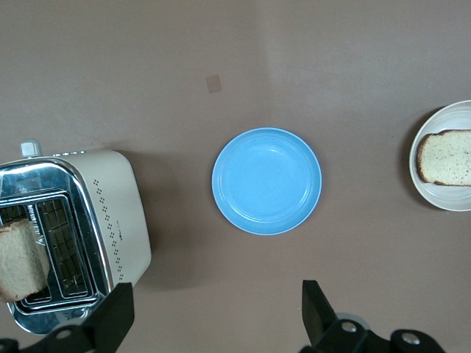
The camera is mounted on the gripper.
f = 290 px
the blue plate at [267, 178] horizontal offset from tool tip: right: 6 cm
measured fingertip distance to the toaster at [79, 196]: 28 cm
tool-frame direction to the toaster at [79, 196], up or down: up
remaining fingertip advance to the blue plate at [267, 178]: 37 cm
